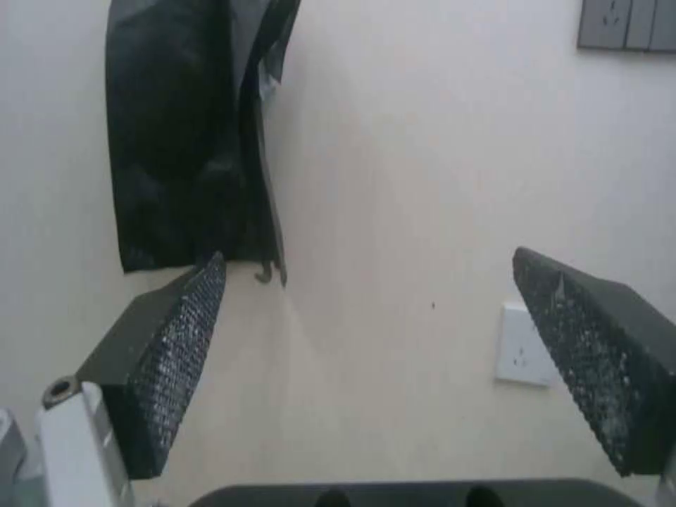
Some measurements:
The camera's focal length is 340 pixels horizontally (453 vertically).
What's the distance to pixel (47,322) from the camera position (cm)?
54.0 centimeters.

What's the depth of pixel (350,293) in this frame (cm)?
51.7 centimeters.

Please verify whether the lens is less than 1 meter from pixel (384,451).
Yes.

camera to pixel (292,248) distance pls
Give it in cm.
50.5 centimeters.

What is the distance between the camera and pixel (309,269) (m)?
0.510 meters.

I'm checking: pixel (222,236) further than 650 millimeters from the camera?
No.

